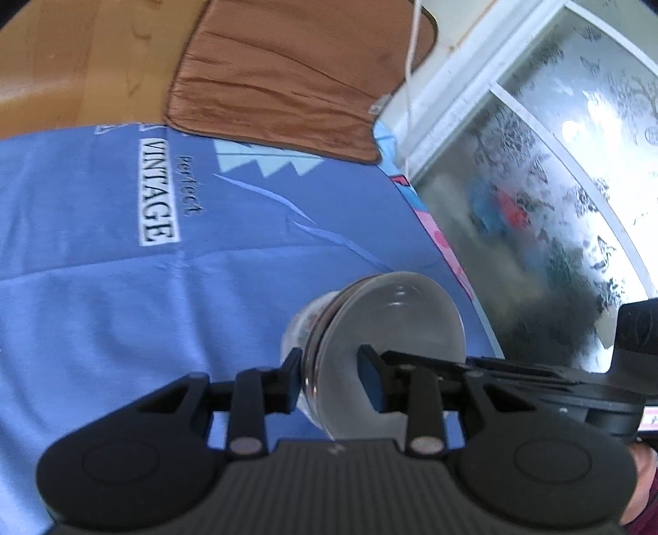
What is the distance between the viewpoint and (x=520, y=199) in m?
0.467

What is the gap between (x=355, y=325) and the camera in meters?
0.149

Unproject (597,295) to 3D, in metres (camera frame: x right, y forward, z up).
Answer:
(0.429, 0.366, -0.021)

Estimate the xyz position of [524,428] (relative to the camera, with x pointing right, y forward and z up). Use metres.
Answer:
(0.045, 0.056, -0.034)

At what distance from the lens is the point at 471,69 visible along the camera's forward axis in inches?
17.78

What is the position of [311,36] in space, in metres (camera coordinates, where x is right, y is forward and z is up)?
(-0.036, 0.333, 0.353)

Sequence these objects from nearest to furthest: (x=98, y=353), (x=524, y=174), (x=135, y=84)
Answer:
(x=98, y=353), (x=135, y=84), (x=524, y=174)

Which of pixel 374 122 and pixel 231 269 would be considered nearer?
pixel 231 269

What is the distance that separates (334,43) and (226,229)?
1.098 ft

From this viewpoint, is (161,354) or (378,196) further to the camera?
(378,196)

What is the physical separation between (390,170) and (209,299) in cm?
41.2

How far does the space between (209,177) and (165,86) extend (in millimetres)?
192

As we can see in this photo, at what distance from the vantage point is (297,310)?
26.1 cm

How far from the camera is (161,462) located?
0.154 ft

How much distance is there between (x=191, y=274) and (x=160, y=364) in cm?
7.9

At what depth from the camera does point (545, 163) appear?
0.413 meters

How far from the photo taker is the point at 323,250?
0.315 meters

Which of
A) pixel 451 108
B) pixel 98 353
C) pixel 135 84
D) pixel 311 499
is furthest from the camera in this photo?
pixel 451 108

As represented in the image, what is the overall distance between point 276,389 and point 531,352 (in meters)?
0.552

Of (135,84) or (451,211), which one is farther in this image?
(451,211)

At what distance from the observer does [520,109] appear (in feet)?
1.384

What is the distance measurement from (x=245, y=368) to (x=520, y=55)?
0.674m

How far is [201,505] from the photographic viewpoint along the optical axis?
1.49 inches
